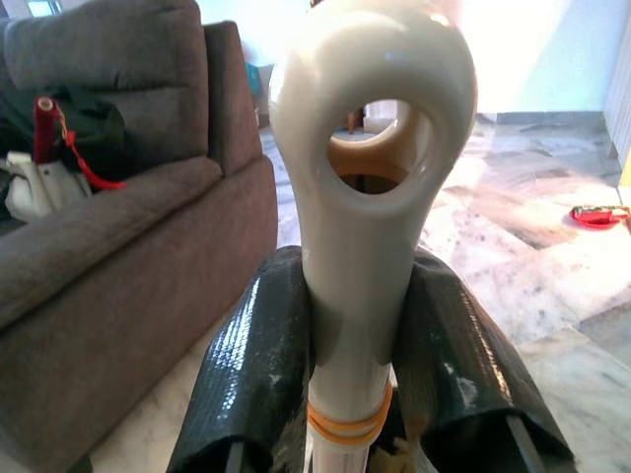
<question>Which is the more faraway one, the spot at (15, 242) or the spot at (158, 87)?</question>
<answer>spot at (158, 87)</answer>
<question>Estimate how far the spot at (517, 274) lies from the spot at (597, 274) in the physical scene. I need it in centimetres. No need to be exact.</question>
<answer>24</answer>
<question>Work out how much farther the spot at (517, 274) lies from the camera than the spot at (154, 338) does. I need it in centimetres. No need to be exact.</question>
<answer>38</answer>
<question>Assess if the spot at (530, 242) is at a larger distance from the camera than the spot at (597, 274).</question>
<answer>Yes</answer>
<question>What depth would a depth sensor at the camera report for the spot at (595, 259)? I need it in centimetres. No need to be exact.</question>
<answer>132</answer>
